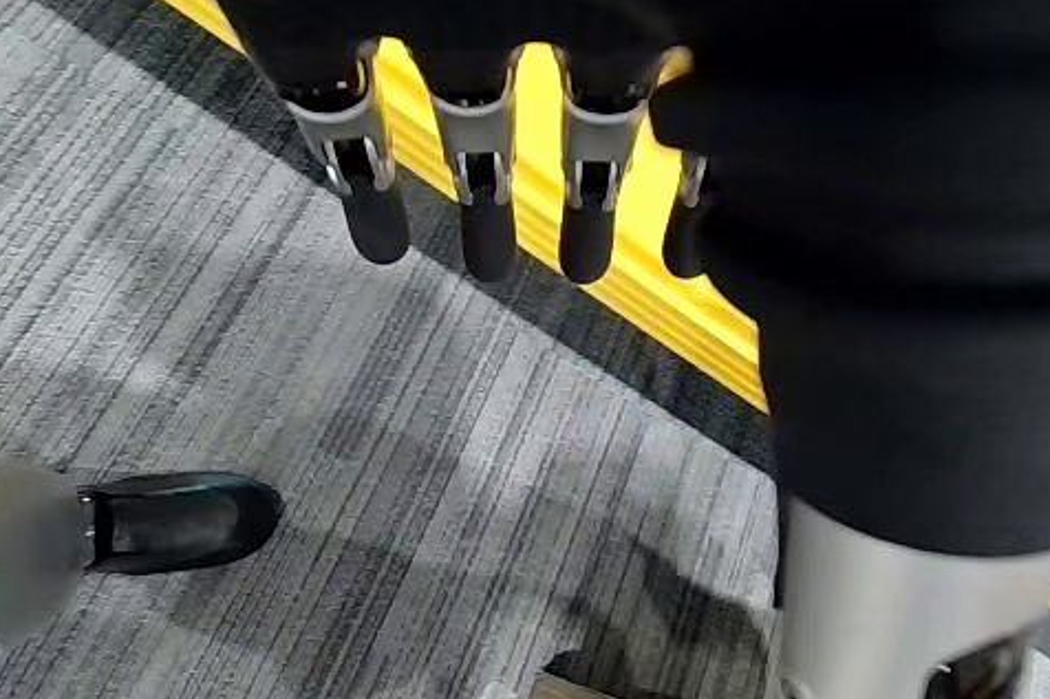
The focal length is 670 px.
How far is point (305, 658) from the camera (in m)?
0.590
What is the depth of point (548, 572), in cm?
67.1
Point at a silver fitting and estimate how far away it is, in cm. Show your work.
Location: (360, 124)
Edge pixels: (314, 152), (384, 119)
Apparent span = sqrt((384 - 314)^2 + (152 - 119)^2) = 77 px
Real span: about 1.5 cm
Depth = focal length * real span / apparent span = 670 * 1.5 / 77 = 13.1 cm
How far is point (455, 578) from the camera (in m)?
0.640
